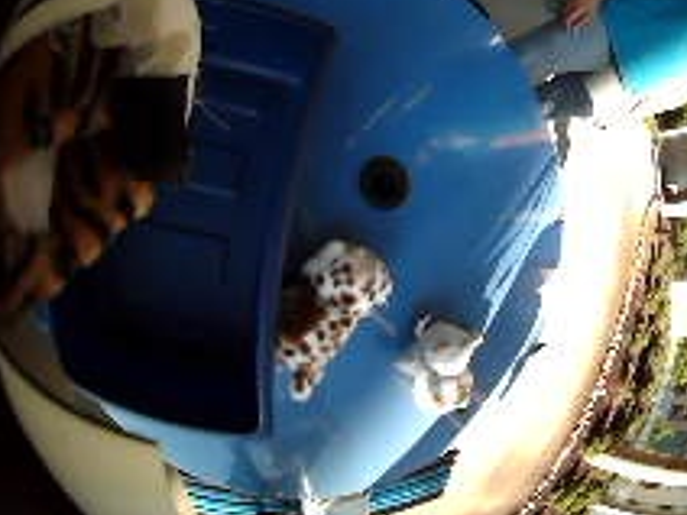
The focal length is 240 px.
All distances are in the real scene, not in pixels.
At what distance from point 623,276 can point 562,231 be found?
431.4cm

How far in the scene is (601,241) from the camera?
1931 mm

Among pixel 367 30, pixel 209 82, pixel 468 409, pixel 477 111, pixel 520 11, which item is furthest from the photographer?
pixel 520 11

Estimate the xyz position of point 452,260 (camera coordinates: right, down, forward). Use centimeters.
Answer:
(16.7, 1.0, 35.8)

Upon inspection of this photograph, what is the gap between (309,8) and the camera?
243 millimetres

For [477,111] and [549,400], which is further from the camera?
[549,400]

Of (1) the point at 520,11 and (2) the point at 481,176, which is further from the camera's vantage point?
(1) the point at 520,11

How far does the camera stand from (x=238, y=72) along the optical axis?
23.7 centimetres

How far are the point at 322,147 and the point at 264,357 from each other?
9.19 inches

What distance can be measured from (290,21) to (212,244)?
237 millimetres

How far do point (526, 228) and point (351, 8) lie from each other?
53.3cm

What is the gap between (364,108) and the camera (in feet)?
0.95

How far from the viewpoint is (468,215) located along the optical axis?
36.0 centimetres

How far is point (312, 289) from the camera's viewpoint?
0.798 ft

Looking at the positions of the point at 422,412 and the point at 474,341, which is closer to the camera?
the point at 474,341

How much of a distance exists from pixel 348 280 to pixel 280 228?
8.0 centimetres

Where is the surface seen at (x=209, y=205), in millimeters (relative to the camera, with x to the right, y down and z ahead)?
(-149, -49, 255)

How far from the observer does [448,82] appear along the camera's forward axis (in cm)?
32.0

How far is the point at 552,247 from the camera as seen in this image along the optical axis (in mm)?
453

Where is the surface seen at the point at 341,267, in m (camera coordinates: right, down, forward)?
(-0.002, 0.009, 0.236)

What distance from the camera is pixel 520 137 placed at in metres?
0.39

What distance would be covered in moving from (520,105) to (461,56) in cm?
19.5

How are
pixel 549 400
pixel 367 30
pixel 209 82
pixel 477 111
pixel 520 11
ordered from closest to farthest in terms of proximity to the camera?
1. pixel 209 82
2. pixel 367 30
3. pixel 477 111
4. pixel 520 11
5. pixel 549 400
